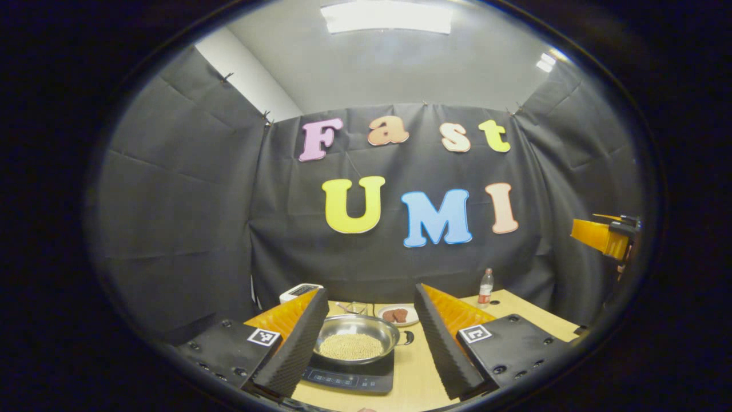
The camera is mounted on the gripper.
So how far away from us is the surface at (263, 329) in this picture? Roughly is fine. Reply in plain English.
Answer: Along the camera's viewing axis, the surface at (263, 329) is 65 mm out.
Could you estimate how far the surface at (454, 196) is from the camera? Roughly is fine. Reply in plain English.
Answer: From where the picture was taken, the surface at (454, 196) is about 902 mm away.
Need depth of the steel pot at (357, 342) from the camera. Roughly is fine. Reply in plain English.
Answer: The camera sees the steel pot at (357, 342) at a depth of 433 mm.
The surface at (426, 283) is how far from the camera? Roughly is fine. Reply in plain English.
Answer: Along the camera's viewing axis, the surface at (426, 283) is 826 mm out.
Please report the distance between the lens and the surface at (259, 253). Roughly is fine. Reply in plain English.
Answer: Along the camera's viewing axis, the surface at (259, 253) is 951 mm out.
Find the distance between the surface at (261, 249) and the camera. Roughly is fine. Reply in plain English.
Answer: In this image, the depth of the surface at (261, 249) is roughly 961 mm.
